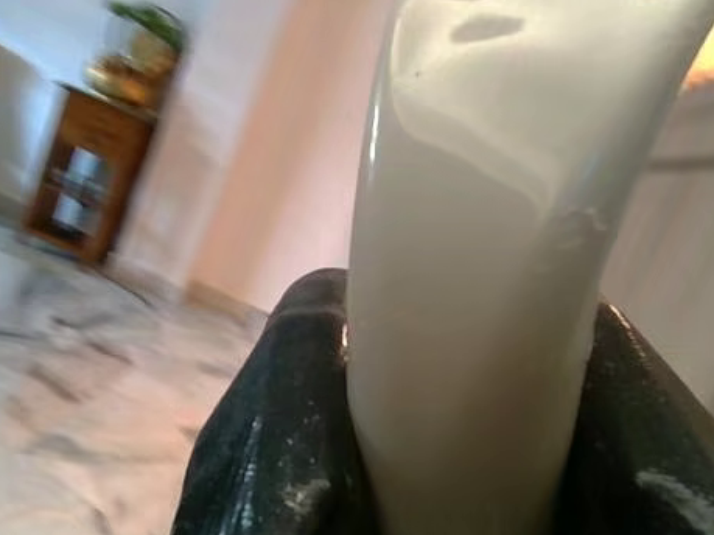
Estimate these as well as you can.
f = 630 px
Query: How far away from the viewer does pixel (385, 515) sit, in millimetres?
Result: 60
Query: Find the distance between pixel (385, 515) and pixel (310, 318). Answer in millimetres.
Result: 20
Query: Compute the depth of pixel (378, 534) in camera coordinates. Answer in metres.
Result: 0.061
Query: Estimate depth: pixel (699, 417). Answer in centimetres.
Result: 5.8
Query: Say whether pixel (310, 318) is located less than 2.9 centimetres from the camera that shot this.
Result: Nope.
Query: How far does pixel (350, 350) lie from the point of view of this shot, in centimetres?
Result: 5.9
